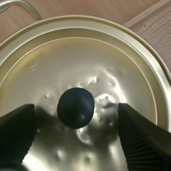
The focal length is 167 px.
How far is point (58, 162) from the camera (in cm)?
11.9
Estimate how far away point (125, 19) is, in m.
0.248
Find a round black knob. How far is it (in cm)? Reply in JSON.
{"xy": [76, 105], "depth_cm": 10.3}
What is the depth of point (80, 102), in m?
0.104
